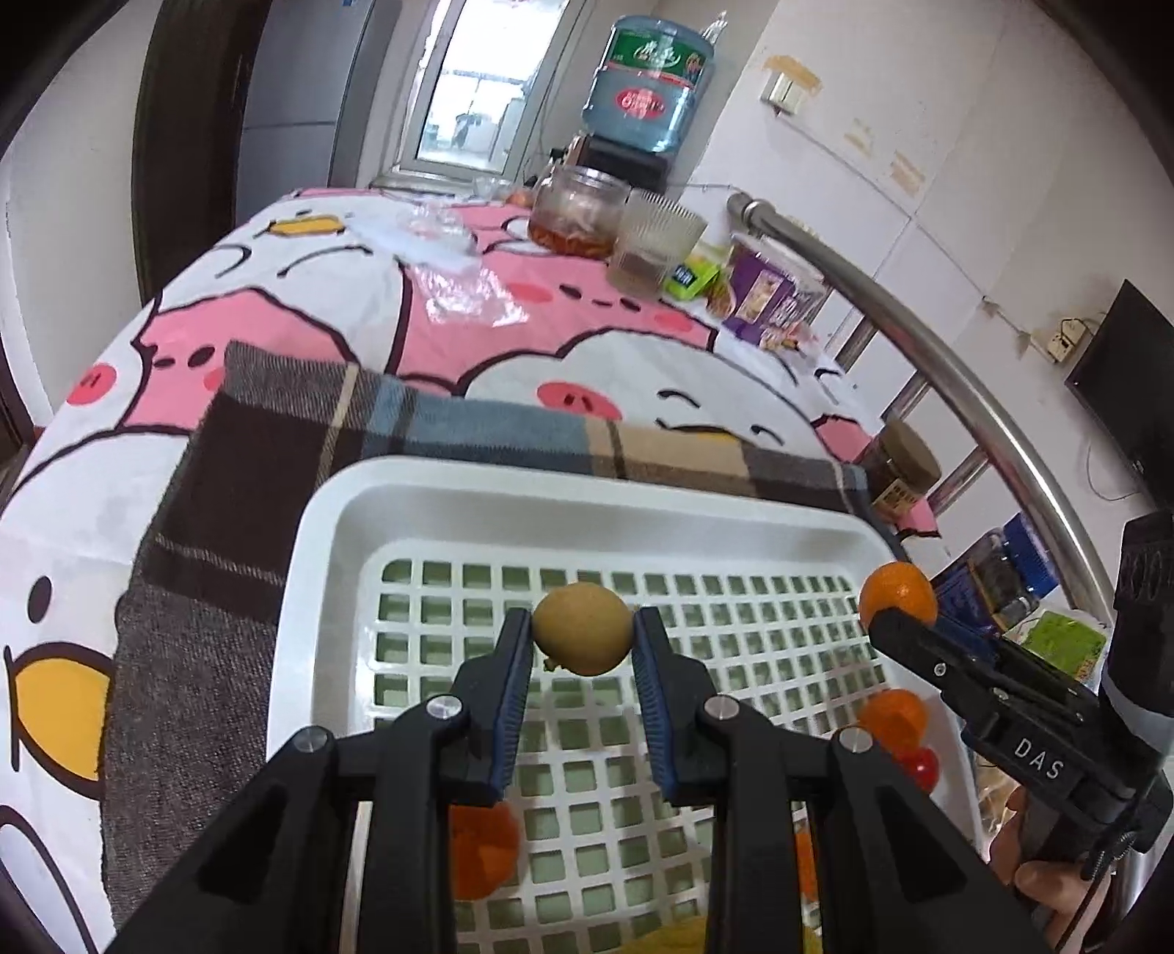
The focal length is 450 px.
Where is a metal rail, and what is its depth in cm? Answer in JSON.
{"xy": [919, 339], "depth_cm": 45.2}
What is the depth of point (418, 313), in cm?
29.7
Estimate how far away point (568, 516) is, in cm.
18.5
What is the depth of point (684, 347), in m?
0.404
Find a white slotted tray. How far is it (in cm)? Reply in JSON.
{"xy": [413, 558], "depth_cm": 16.6}
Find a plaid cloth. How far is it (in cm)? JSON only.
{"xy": [197, 610], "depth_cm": 12.5}
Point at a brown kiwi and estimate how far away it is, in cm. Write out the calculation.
Location: (580, 621)
Edges: (533, 629), (632, 629)
Size in pixels = 632 - 533 = 99 px
Real size ≈ 2.6 cm
Depth = focal length * real size / size in pixels = 450 * 2.6 / 99 = 11.8 cm
